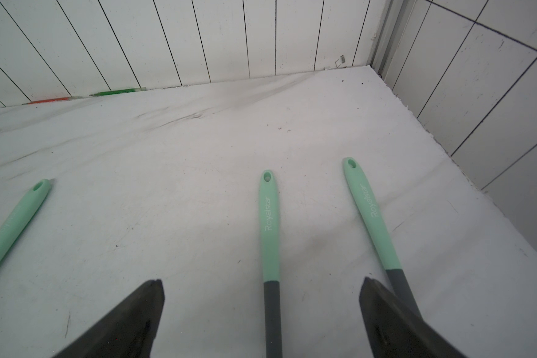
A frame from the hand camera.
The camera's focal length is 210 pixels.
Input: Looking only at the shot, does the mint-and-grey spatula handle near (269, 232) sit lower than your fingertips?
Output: no
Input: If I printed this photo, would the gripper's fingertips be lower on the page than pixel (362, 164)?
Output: yes
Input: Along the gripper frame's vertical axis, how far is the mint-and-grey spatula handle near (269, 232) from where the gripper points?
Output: down 39 millimeters
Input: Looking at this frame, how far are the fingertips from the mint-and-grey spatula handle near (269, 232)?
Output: 90 millimeters
